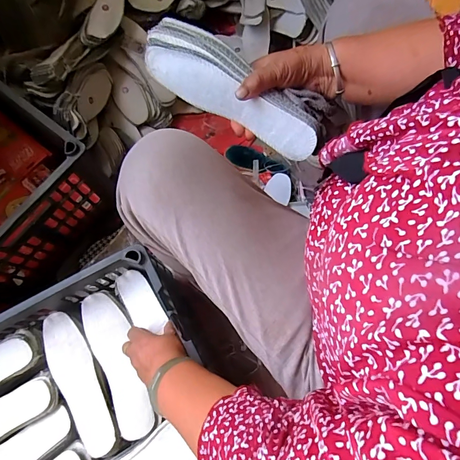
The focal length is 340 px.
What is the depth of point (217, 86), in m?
0.389
